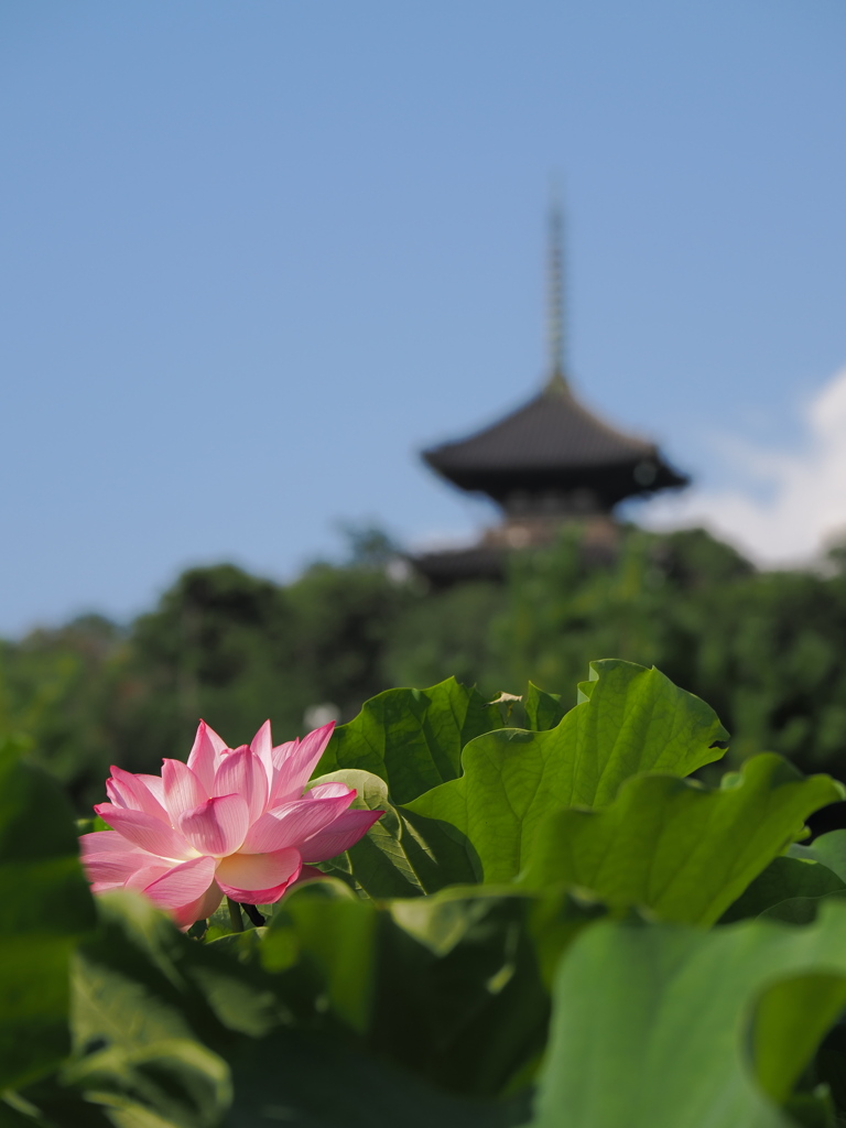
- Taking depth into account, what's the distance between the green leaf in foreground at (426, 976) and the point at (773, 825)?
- around 1.1 feet
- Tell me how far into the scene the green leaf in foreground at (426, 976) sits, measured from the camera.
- around 4.2 feet
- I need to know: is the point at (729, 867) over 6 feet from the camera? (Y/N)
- N
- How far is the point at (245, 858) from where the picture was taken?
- around 5.5 feet
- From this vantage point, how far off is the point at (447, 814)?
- around 5.5 feet
